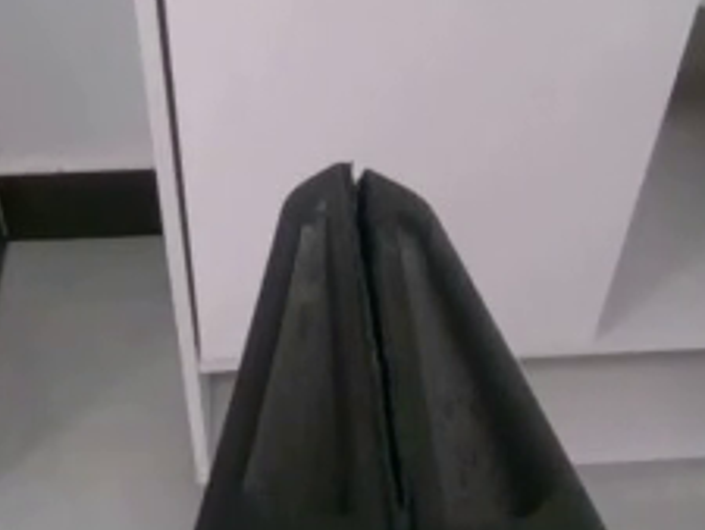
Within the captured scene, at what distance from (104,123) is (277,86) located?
1.302 ft

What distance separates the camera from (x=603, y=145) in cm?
54.8

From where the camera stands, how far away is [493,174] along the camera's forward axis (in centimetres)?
55.3

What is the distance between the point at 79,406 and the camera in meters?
0.787

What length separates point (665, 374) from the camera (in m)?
0.756

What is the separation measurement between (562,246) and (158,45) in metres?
0.263

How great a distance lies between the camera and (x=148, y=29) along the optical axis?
18.23 inches

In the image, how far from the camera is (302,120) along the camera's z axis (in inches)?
20.19

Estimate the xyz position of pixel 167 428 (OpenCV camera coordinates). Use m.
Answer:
(-0.143, 0.125, 0.777)

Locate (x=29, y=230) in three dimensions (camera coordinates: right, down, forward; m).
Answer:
(-0.293, -0.031, 0.907)

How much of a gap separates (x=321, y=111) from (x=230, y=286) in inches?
5.28

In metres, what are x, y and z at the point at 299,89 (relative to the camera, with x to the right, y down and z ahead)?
(-0.027, -0.085, 0.498)

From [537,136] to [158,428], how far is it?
0.391 meters

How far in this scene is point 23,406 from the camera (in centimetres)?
78.5

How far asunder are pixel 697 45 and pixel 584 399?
0.306 m

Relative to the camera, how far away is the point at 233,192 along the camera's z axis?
542 millimetres

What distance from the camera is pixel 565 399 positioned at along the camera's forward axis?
2.453ft
